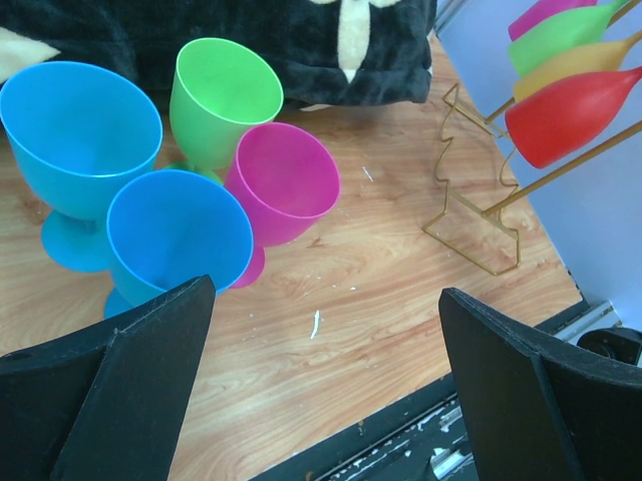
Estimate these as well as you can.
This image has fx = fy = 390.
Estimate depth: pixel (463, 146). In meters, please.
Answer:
0.736 meters
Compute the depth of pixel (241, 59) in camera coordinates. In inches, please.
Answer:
12.7 inches
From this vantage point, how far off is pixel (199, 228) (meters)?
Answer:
0.285 meters
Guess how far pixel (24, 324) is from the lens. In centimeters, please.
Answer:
30.9 centimeters
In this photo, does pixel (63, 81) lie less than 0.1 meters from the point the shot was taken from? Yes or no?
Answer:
no
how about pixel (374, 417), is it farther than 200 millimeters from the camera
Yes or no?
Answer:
yes
